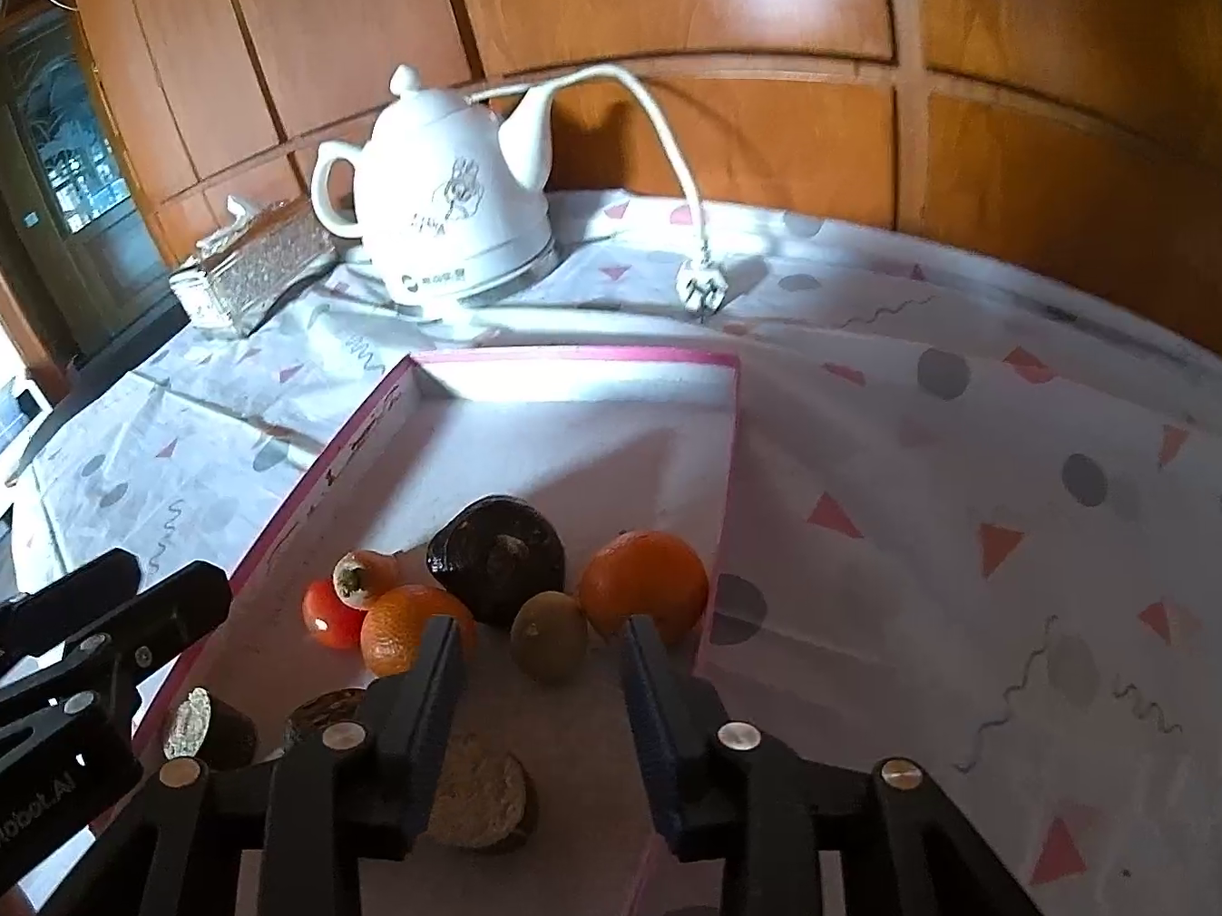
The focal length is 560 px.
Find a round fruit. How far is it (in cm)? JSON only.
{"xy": [650, 574], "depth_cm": 16.5}
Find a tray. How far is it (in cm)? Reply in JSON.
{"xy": [614, 439], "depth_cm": 26.2}
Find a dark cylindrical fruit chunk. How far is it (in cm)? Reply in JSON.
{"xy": [206, 729], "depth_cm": 16.2}
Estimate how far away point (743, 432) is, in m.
0.25
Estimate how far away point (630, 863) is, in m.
0.13
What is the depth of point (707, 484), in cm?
22.9
